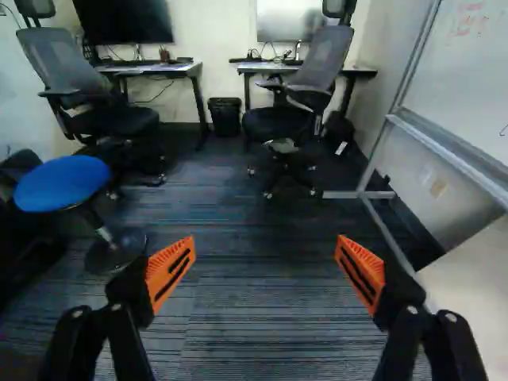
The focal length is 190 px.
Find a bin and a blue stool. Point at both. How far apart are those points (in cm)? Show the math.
Bin: at (226, 117), depth: about 219.3 cm
Blue stool: at (64, 182), depth: about 71.8 cm
Difference across the image: about 95.0 cm
Depth difference = 219.3 - 71.8 = 147.5 cm
Total distance = sqrt(difference across the image^2 + depth difference^2) = sqrt(95.0^2 + 147.5^2) = 175.4 cm
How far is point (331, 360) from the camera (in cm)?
76.6
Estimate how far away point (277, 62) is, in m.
1.885
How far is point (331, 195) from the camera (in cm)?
142.2
